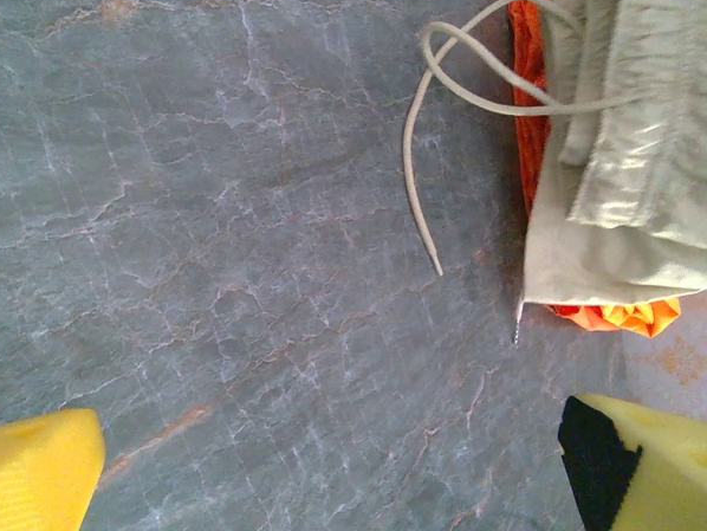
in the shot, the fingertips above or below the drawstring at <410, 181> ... below
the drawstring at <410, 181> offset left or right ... 5 cm to the right
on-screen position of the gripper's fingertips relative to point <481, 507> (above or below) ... above
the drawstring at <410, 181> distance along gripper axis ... 22 cm
